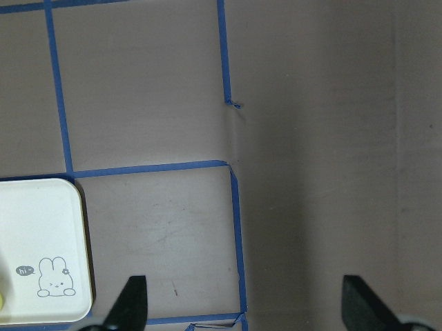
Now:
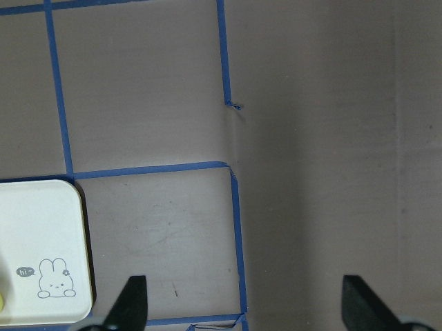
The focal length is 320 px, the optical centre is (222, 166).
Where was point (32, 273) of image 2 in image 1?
[32, 272]
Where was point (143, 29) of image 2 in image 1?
[143, 28]
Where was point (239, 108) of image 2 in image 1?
[239, 107]
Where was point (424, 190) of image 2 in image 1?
[424, 190]
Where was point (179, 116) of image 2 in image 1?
[179, 115]
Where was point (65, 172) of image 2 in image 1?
[65, 170]
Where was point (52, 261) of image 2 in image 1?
[51, 259]
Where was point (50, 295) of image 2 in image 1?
[49, 294]
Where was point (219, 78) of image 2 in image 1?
[219, 77]
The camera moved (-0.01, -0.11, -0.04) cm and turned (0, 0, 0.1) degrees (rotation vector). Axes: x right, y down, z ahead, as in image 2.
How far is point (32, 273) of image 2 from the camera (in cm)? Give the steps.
Match in image 1: (32, 272)
Lens distortion: small
With the camera's turn undone = (32, 272) rotated by (0, 0, -0.1) degrees = (32, 272)
Parallax in y = 272 - 273 = -1 px, too small to triangulate
Estimated depth ≈ 49.0 cm
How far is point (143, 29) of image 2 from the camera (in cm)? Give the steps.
Match in image 1: (143, 28)
Lens distortion: small
With the camera's turn undone = (143, 28) rotated by (0, 0, -0.1) degrees = (143, 28)
Parallax in y = 28 - 29 = -1 px, too small to triangulate
Estimated depth ≈ 44.7 cm
